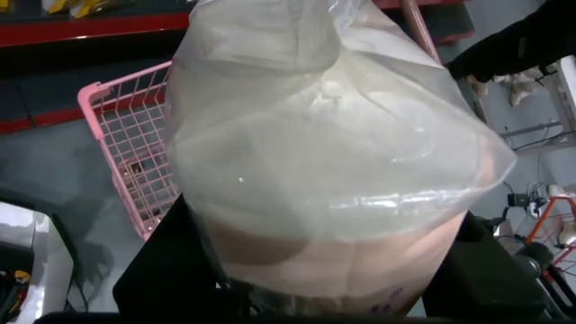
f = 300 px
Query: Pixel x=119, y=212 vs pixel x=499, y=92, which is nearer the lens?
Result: Pixel x=119, y=212
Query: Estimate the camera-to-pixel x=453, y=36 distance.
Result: Approx. 1.89 m
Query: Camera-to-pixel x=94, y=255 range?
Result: Approx. 0.98 m
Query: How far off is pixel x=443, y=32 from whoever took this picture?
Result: Approx. 1.83 m
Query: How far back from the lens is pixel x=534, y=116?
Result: Approx. 2.38 m
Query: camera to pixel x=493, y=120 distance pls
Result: Approx. 2.13 m
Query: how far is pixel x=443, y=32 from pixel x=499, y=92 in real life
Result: Approx. 0.76 m
